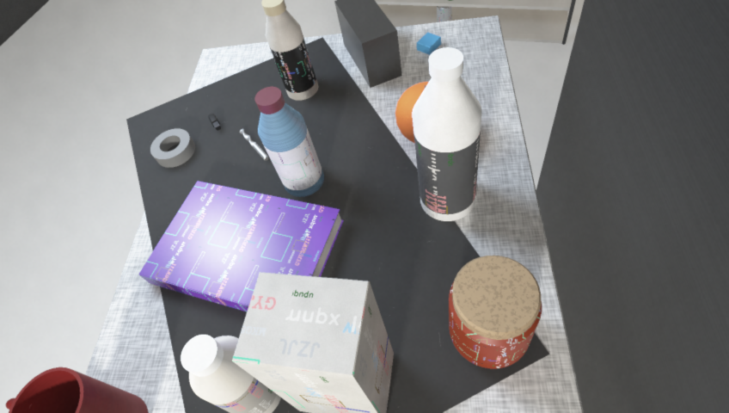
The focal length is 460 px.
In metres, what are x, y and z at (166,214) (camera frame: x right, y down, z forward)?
(-0.272, 0.011, 0.633)

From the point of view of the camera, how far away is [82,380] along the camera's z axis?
405mm

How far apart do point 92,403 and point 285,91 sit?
50.2 centimetres

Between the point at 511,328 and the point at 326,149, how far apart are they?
1.226 feet

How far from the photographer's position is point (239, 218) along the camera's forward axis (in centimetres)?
57.8

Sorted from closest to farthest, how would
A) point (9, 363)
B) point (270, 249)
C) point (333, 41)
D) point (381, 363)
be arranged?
point (381, 363), point (270, 249), point (333, 41), point (9, 363)

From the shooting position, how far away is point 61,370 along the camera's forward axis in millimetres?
413

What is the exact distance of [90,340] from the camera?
1.519 metres

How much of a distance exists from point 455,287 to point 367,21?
0.442 m

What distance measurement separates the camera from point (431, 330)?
0.487 m

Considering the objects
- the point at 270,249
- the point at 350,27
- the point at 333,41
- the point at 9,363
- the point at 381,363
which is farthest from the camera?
the point at 9,363

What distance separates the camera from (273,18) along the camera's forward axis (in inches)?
24.37

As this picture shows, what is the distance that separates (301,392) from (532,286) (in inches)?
8.44

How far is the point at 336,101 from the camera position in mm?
709

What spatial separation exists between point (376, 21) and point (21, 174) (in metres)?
2.048

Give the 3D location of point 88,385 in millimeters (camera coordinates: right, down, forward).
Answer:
(-244, 159, 410)

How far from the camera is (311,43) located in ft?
2.627

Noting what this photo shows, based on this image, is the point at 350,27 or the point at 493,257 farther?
the point at 350,27

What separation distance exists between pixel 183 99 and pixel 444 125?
20.26 inches

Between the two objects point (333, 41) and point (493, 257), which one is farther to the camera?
point (333, 41)

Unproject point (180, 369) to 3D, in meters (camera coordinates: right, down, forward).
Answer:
(-0.202, 0.178, 0.506)

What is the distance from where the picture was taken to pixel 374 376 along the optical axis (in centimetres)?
37.5

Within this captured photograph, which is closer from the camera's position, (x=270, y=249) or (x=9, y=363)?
(x=270, y=249)
